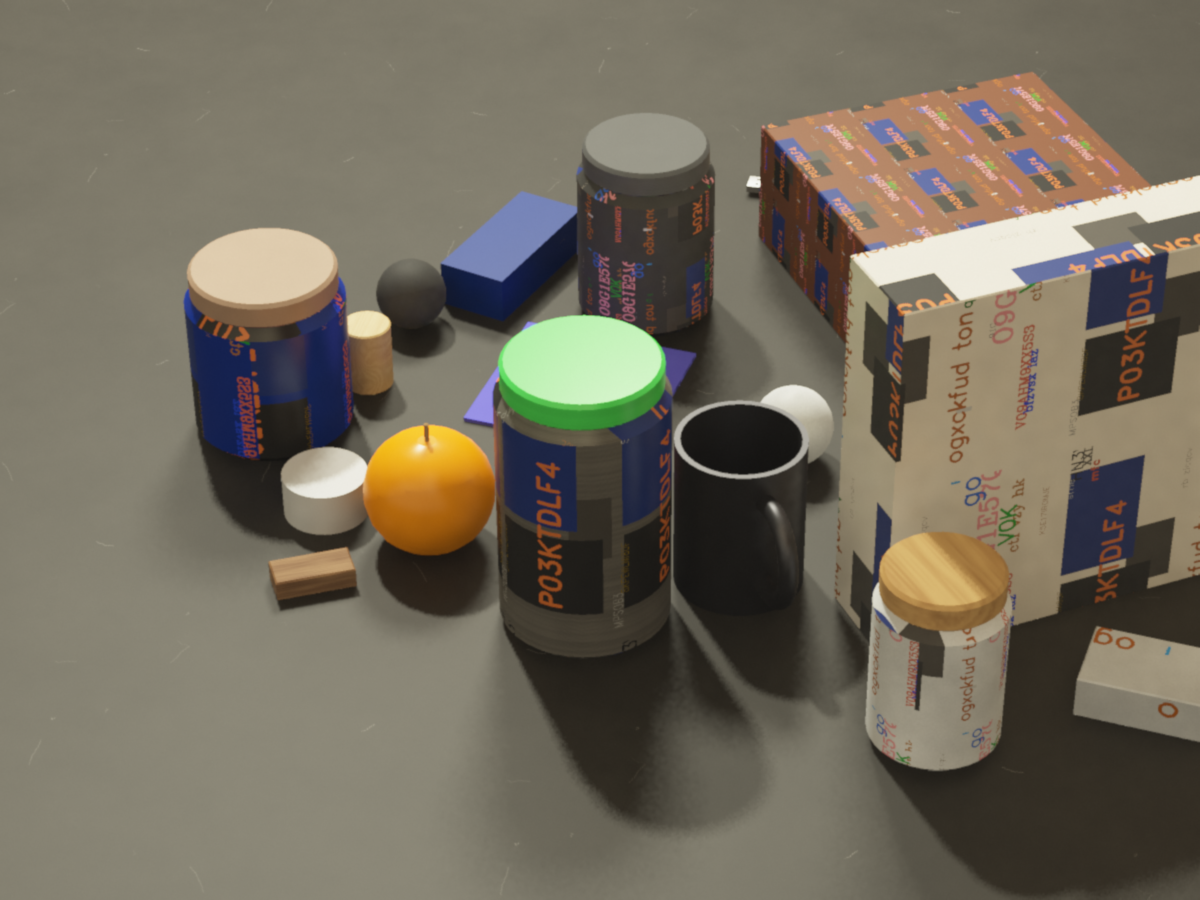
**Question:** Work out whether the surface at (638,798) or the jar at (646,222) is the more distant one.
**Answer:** The jar at (646,222).

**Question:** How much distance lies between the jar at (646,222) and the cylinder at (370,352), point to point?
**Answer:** I'd say 0.6 feet.

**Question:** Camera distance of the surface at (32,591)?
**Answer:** Depth: 5.1 feet.

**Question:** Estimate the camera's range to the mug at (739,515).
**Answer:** Roughly 4.9 feet.

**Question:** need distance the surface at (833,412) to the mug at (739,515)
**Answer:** My estimate is 0.6 feet.

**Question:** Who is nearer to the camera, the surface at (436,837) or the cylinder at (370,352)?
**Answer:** The surface at (436,837) is in front.

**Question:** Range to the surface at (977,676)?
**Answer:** I'd estimate 4.6 feet.

